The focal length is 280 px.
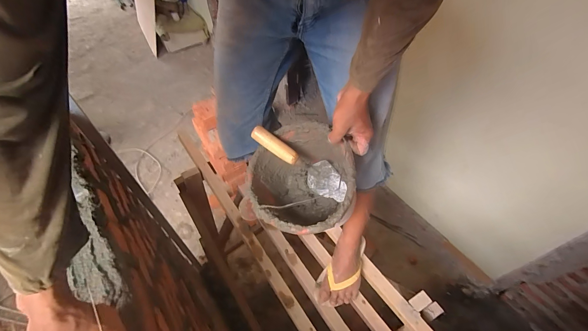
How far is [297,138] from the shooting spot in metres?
0.654

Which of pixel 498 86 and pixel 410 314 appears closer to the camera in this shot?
pixel 410 314

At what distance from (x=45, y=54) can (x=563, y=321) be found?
2.253m

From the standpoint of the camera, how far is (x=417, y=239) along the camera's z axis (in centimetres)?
205.7

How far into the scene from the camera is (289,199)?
66.6 cm

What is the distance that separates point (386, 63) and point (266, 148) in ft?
0.996

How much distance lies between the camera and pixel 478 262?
1.710 m

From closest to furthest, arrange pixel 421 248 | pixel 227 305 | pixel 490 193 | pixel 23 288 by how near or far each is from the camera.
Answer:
1. pixel 23 288
2. pixel 490 193
3. pixel 227 305
4. pixel 421 248

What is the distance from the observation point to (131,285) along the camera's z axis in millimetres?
546

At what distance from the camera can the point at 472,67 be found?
1.601 m

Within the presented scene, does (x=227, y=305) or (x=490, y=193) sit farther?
(x=227, y=305)

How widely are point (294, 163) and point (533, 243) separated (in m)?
1.473

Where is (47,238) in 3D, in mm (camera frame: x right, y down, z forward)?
(-291, 86, 334)

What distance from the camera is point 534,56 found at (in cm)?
130.5

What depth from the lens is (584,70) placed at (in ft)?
3.647

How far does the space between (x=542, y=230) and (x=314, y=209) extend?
136.6 cm

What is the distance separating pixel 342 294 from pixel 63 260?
0.661m

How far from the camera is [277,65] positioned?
606 mm

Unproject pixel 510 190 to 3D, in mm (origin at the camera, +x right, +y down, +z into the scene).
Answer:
(1120, 130, 1461)

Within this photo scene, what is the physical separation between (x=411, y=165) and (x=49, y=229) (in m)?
1.995

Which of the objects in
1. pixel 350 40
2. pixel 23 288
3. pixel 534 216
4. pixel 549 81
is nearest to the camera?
pixel 23 288

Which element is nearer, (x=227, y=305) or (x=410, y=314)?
(x=410, y=314)

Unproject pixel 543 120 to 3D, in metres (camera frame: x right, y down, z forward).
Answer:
(1.154, -0.208, 1.308)
